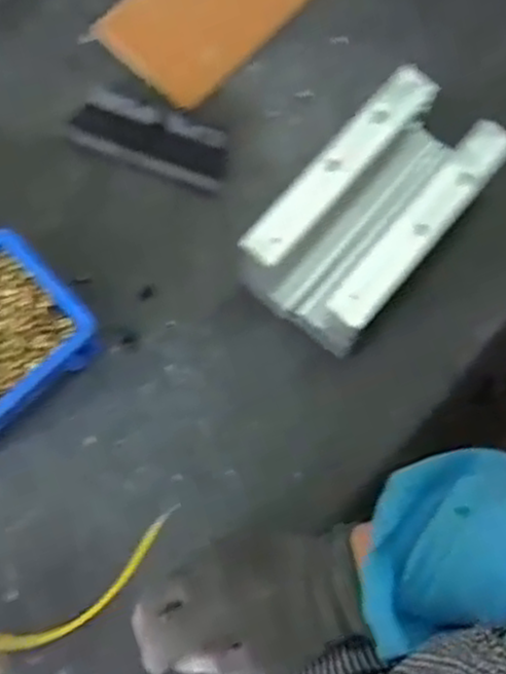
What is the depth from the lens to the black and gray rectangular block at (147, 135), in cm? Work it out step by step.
Edges: (72, 114), (227, 171)
Physical size parallel to the image plane: about 12.7 cm
Apparent size = sqrt((227 - 72)^2 + (171 - 114)^2) = 165 px
Focal length: about 790 px
Distance = focal length * physical size / apparent size = 790 * 12.7 / 165 = 60.8 cm
